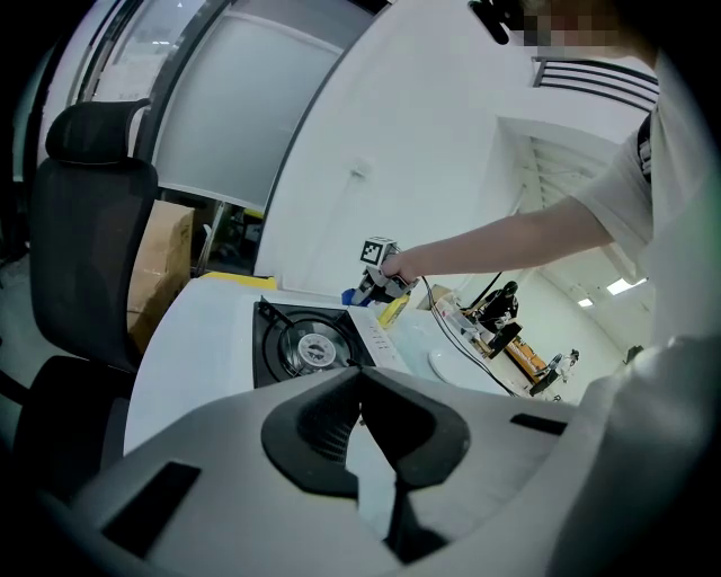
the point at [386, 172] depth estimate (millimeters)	894
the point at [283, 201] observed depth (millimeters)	781
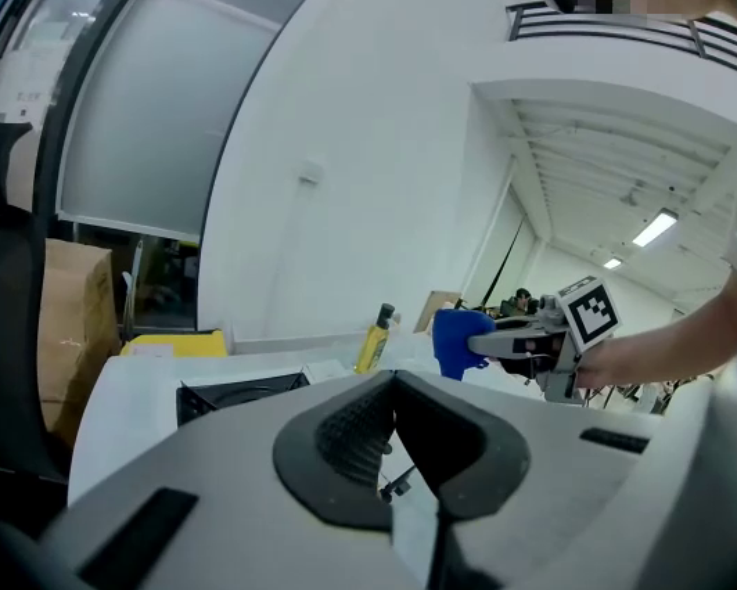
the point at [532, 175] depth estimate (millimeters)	2007
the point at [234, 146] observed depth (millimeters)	609
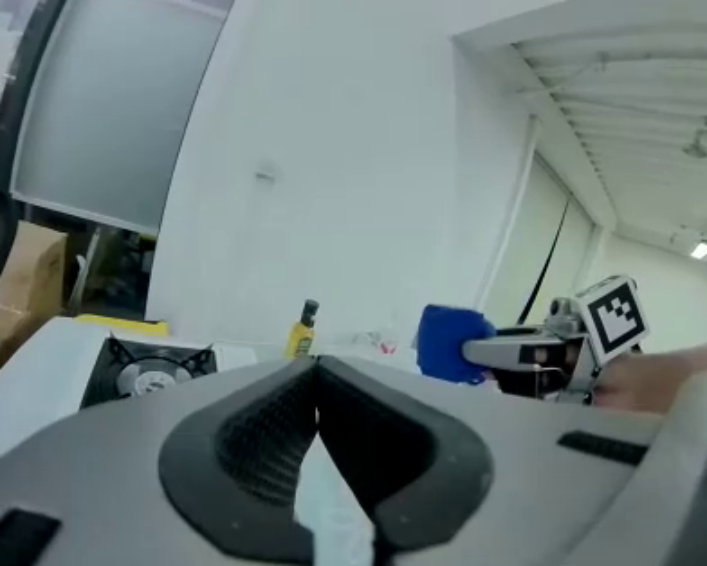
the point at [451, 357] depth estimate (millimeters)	307
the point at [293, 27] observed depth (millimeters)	818
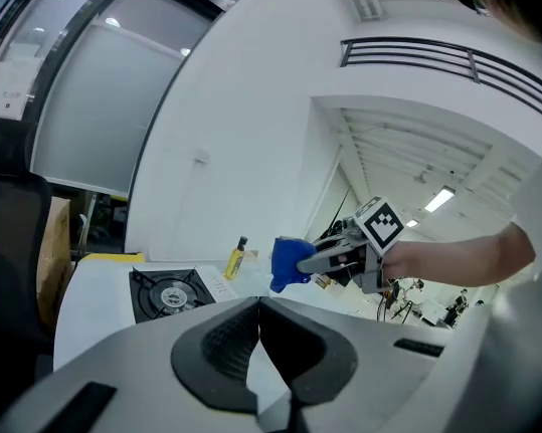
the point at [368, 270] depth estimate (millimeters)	213
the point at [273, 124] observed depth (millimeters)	1266
